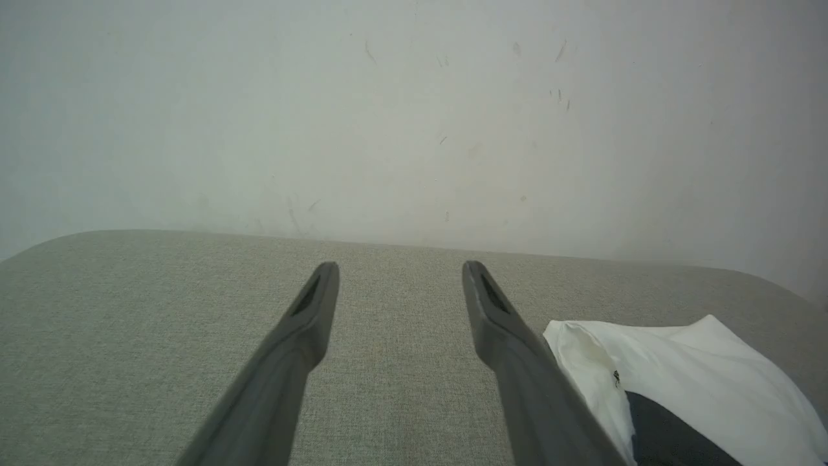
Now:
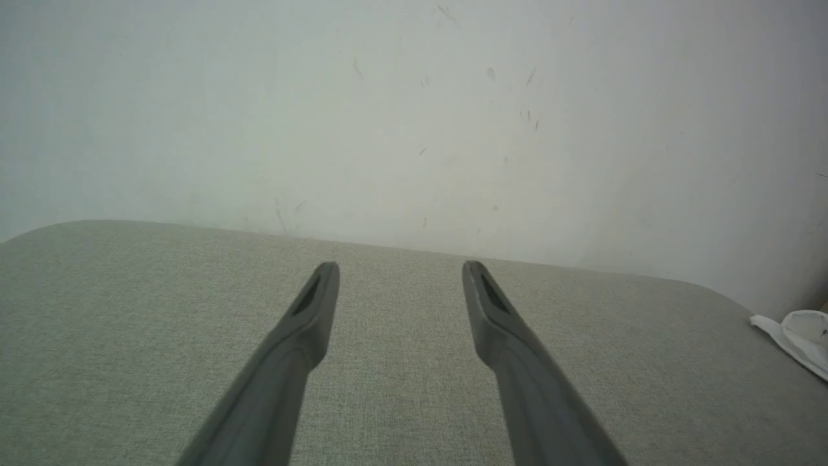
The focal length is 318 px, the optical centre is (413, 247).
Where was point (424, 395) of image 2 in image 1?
[473, 427]
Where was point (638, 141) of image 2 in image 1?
[680, 118]
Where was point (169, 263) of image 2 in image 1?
[176, 277]
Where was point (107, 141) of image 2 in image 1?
[109, 146]
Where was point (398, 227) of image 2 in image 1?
[418, 223]
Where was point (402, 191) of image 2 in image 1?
[422, 184]
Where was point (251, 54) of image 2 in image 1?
[254, 43]
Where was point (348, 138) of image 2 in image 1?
[362, 130]
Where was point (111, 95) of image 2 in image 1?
[110, 97]
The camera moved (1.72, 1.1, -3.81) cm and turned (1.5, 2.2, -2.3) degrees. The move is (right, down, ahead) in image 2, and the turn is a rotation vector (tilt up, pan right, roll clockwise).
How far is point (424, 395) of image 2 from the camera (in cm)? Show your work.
Match in image 1: (473, 427)
Lens distortion: small
Corrected for the turn = (473, 427) rotated by (-1.5, -2.2, 2.3) degrees = (454, 439)
Shift in y = 439 − 395 = 44 px
Pixels from centre = 439 − 247 = 192 px
Depth = (focal length × move down − pixels from centre × move ahead) / shift = (318 × 1.1 − 192 × (-3.81)) / 44 = (349.8 − (-731.52)) / 44 = 1081.32 / 44 = 24.6 cm
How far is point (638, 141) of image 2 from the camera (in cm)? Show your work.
Match in image 1: (680, 118)
Lens distortion: too large to triangulate
Estimated depth ≈ 54.6 cm
